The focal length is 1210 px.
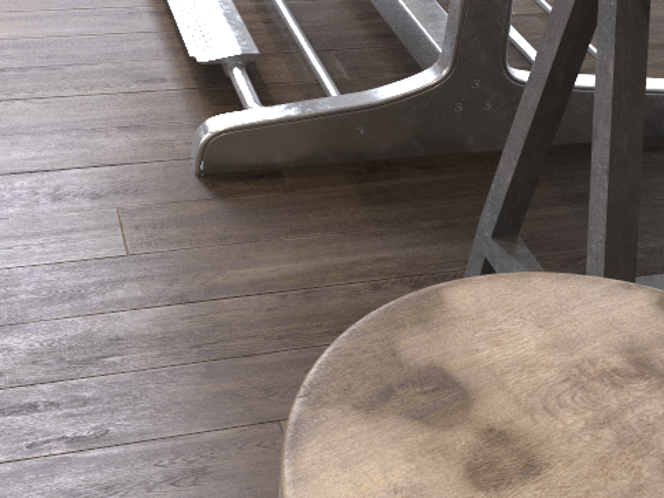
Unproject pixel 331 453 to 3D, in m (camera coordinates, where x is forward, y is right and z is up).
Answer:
(0.57, 0.00, -0.09)

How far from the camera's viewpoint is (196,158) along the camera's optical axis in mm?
1715

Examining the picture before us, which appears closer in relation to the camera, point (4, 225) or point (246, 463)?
point (246, 463)

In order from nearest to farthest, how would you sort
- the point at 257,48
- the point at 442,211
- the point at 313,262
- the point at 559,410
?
the point at 559,410 < the point at 313,262 < the point at 442,211 < the point at 257,48

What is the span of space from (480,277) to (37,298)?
35.6 inches

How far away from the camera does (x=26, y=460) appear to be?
4.16ft

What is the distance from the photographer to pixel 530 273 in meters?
0.69

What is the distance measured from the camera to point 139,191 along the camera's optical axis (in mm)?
1685

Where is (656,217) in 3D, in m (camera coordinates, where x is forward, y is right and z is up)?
(1.73, 0.46, 0.04)

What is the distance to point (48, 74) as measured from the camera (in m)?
1.95

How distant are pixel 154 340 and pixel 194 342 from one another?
0.05 m

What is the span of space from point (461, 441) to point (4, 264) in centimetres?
106

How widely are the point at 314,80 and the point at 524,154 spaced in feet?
2.74

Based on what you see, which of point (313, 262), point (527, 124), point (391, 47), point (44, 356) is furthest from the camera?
point (391, 47)

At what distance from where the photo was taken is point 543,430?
1.94ft

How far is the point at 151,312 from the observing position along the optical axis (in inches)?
58.1

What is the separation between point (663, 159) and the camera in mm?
1865

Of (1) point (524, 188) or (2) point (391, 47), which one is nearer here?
(1) point (524, 188)

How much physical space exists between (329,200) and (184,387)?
1.40 ft

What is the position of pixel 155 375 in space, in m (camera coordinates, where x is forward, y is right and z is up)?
(1.38, -0.19, -0.14)

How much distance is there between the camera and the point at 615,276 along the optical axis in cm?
109

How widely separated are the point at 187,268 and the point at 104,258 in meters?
0.10
